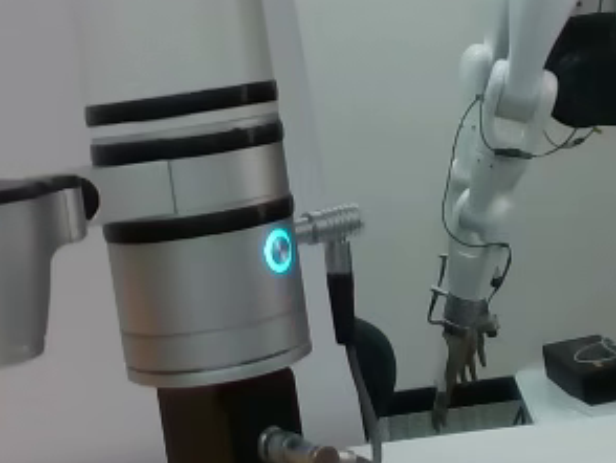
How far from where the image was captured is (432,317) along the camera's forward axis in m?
2.009

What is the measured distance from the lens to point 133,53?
1.307 ft

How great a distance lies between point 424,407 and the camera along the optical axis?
2.815 meters

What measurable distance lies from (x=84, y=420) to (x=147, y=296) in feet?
1.405

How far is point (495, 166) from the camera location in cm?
188.0

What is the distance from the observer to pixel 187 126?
398 mm

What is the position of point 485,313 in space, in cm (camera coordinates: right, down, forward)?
(27.4, 12.7, 198.0)

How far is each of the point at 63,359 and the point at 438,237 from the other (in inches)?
73.81

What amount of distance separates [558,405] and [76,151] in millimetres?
1512

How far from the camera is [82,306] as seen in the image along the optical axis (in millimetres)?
798

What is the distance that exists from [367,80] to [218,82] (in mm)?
2152

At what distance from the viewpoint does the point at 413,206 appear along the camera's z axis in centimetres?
259.0

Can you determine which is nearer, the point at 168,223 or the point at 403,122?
the point at 168,223

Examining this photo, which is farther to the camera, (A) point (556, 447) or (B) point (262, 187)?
(A) point (556, 447)

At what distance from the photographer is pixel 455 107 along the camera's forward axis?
2547 mm

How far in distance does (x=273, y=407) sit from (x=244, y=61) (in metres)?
0.112

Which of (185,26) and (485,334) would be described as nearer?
(185,26)

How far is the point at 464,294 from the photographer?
197.8 cm

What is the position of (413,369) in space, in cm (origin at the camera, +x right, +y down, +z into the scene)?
(22.5, 29.4, 271.5)

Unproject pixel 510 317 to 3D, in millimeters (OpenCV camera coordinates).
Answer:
(425, 181, 2687)

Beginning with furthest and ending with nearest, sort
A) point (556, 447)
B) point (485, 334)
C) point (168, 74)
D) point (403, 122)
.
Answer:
point (403, 122)
point (485, 334)
point (556, 447)
point (168, 74)

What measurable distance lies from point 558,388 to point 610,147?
61.6 centimetres

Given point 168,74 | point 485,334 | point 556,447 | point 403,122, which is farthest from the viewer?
point 403,122
